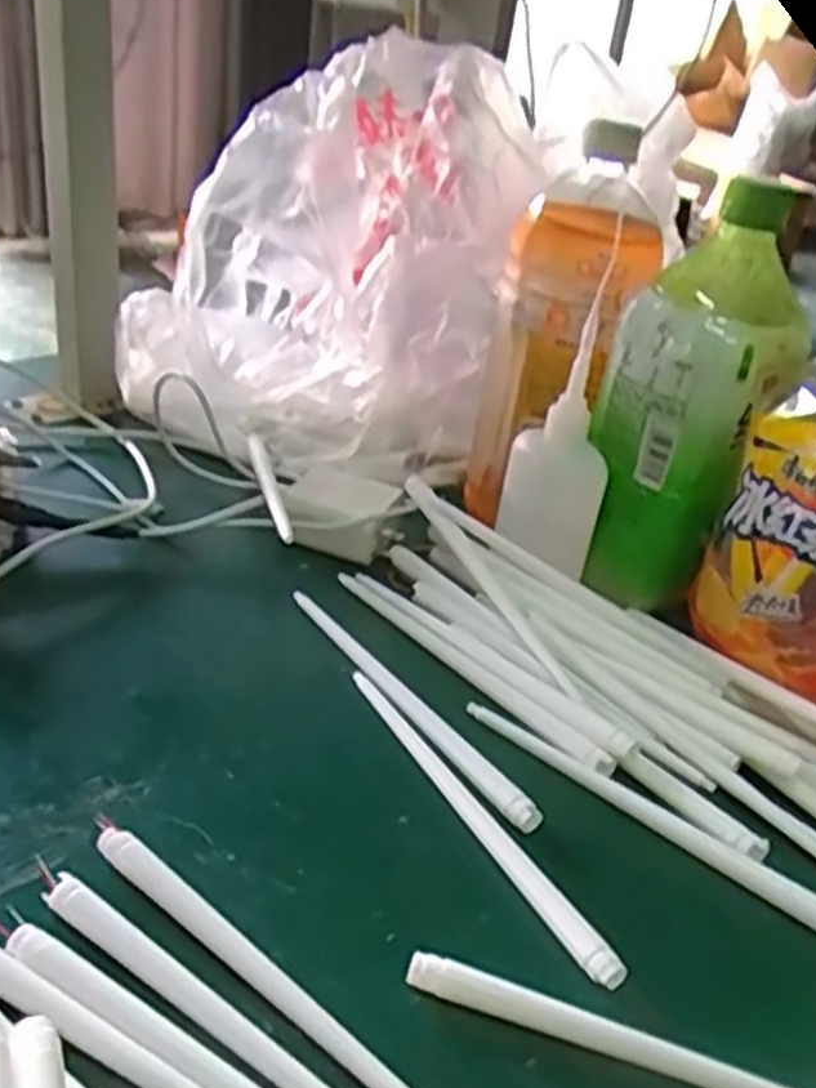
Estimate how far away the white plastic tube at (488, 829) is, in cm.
39.1
